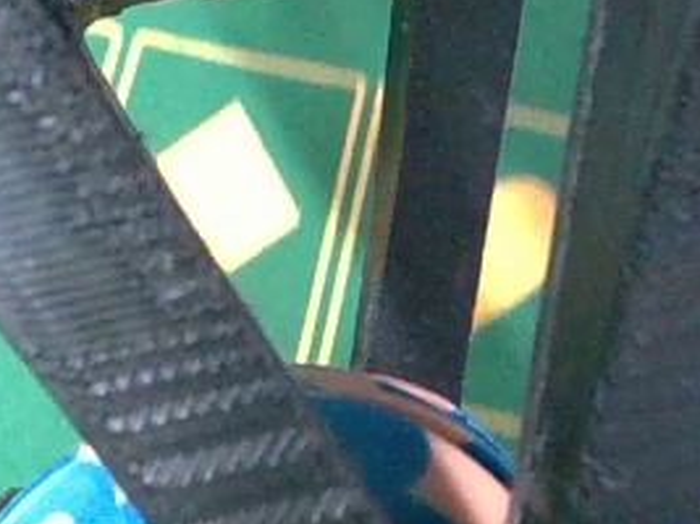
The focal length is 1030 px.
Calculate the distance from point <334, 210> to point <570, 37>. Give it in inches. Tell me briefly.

approx 2.2 inches

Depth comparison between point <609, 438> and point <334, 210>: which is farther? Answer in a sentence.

I'd go with point <334, 210>.

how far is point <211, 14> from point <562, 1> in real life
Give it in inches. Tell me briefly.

About 2.6 inches, straight-line.

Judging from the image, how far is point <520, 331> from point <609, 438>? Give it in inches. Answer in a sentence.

That's roughly 4.8 inches.

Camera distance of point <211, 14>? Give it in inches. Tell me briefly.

Depth: 7.3 inches.

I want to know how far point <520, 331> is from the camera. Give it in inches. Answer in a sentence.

It's about 6.9 inches away.

